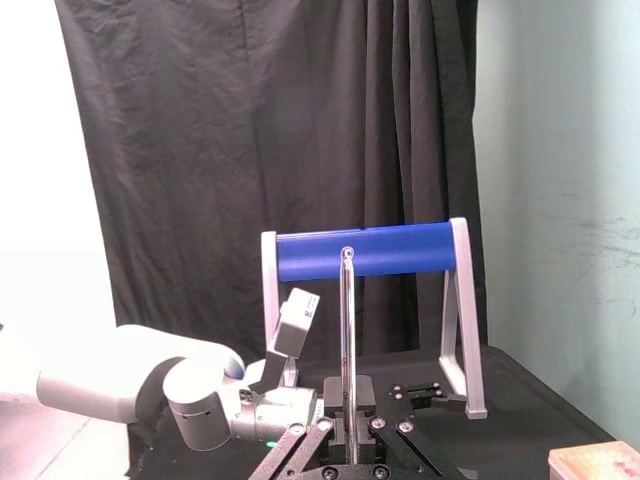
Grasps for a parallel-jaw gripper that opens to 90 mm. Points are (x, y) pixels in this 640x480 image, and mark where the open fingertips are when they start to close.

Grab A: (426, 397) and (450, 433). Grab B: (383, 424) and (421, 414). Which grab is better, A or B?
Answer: A

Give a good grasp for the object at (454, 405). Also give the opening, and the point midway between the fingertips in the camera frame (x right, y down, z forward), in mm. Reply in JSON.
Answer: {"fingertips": [[385, 421], [468, 407]], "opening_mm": 89, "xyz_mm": [106, 172, 402]}

